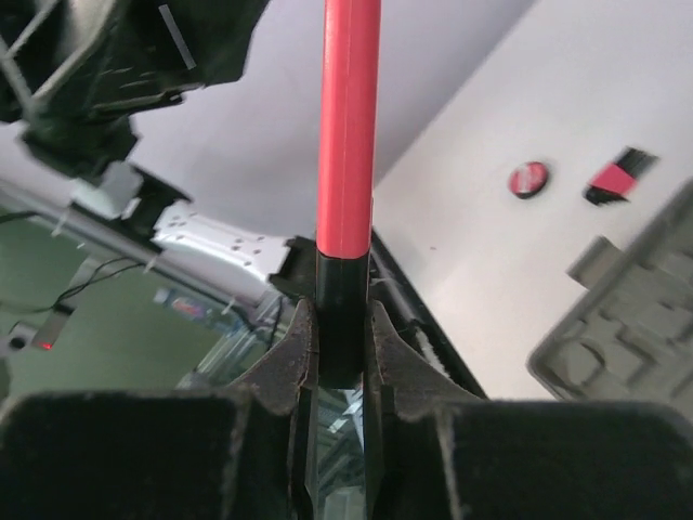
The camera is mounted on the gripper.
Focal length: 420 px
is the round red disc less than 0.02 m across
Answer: no
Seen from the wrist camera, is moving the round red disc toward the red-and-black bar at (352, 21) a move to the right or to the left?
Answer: left
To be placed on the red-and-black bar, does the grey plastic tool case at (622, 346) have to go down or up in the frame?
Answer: up
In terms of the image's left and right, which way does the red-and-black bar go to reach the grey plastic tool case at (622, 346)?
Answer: right
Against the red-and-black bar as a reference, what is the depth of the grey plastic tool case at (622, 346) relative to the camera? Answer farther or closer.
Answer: farther
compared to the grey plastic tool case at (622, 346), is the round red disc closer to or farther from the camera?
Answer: farther
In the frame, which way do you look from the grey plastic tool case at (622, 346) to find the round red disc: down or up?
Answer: up
